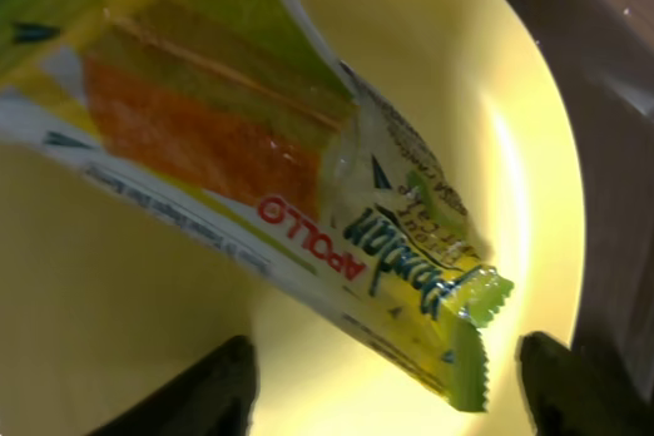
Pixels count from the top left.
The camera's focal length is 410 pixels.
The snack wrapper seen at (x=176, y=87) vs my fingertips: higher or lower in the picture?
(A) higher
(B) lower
(A) higher
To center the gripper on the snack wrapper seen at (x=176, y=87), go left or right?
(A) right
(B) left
(B) left
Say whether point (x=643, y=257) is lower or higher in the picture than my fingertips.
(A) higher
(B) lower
(A) higher
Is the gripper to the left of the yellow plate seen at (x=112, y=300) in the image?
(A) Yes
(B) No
(B) No
